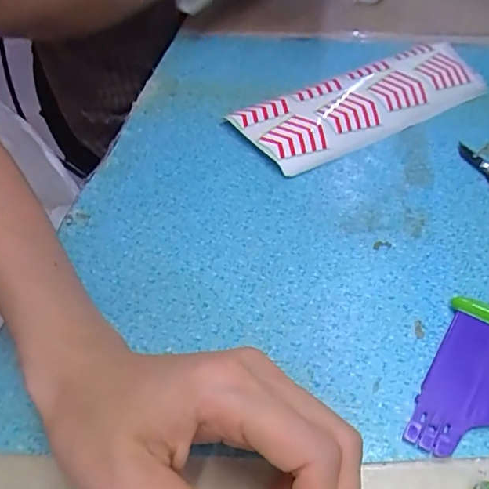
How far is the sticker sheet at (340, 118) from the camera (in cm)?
41.4
